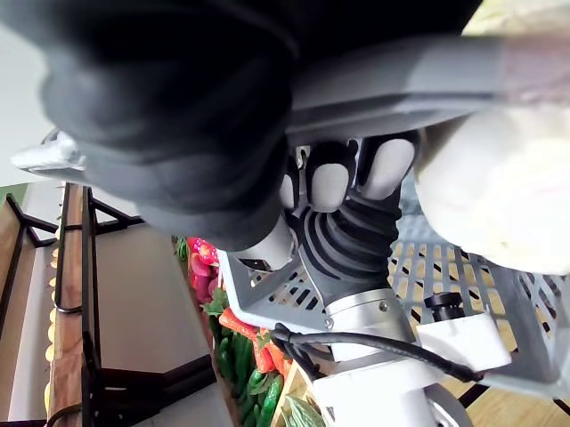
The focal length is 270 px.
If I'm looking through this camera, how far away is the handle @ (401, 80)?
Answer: Approximately 6.8 cm.
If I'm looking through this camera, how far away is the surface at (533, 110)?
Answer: Approximately 7.4 cm.
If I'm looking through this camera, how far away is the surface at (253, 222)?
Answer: Approximately 7.9 cm.
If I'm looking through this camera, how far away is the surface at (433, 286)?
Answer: Approximately 31.5 cm.
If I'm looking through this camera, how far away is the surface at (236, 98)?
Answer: Approximately 5.1 cm.
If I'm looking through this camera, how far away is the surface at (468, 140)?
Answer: Approximately 9.6 cm.
